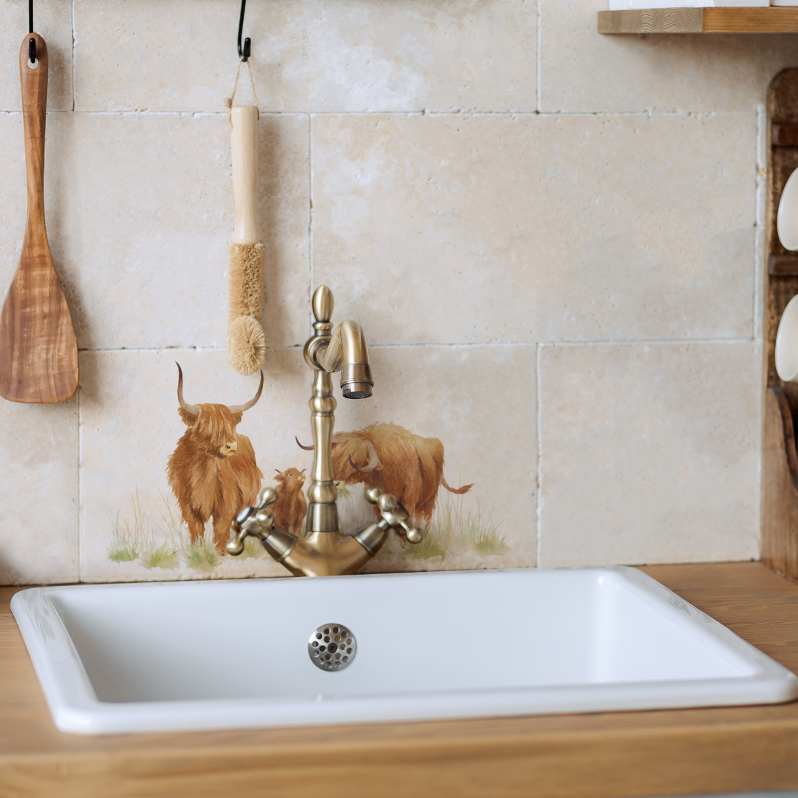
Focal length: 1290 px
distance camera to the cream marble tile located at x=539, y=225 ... 47 inches.
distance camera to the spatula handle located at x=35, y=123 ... 44 inches.
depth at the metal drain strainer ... 44 inches.
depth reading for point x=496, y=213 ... 47 inches.
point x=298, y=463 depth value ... 47 inches.
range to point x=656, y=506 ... 49 inches.
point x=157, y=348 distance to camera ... 46 inches.
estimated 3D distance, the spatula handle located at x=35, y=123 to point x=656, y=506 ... 26 inches.
